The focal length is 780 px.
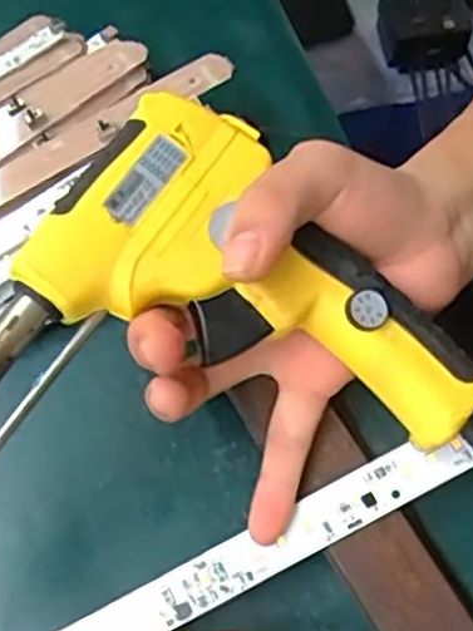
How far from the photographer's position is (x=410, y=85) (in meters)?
0.823

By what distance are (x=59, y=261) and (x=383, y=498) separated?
13.8 centimetres

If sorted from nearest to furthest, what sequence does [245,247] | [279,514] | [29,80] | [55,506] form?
1. [245,247]
2. [279,514]
3. [55,506]
4. [29,80]

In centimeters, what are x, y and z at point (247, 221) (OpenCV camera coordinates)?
(0.3, -2.9, 23.9)

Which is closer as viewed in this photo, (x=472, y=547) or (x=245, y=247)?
(x=245, y=247)

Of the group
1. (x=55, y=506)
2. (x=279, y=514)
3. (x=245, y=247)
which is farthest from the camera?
(x=55, y=506)

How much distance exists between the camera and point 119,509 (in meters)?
0.300

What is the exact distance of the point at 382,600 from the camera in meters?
0.268

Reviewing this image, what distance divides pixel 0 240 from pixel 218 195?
10.9cm

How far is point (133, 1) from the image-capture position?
39.8 centimetres

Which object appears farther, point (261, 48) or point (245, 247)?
point (261, 48)

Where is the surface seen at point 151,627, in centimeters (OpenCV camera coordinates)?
(-3.0, 10.9, 27.1)

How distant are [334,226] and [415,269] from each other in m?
0.041

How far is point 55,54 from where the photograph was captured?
366 millimetres

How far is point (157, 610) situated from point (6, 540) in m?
0.067

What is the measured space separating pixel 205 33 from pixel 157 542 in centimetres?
24.5

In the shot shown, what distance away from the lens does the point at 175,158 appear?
9.97 inches

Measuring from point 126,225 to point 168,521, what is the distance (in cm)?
11.9

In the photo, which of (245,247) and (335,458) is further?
(335,458)

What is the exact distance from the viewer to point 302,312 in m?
0.254

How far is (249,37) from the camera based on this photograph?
15.16 inches

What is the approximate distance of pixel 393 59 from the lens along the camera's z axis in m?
0.817

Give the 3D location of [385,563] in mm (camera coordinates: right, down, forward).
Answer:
(51, 85, 272)
